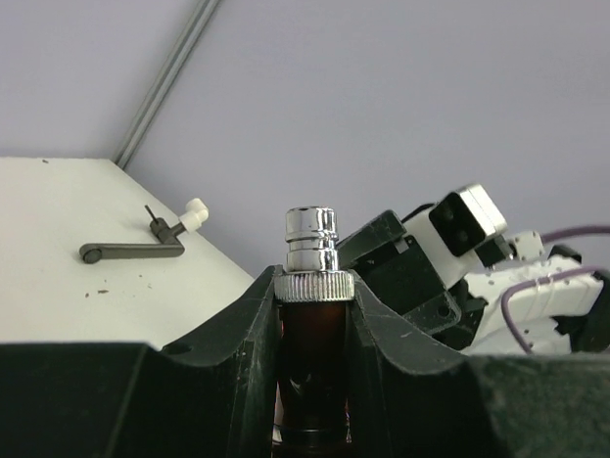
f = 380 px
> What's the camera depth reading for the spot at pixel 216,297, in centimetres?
69.3cm.
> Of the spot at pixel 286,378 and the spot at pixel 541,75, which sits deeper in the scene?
The spot at pixel 541,75.
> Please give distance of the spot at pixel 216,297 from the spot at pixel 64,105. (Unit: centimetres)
44.2cm.
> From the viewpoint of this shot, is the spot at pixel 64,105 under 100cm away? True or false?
True.
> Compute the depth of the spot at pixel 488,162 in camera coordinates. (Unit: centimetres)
73.4cm.
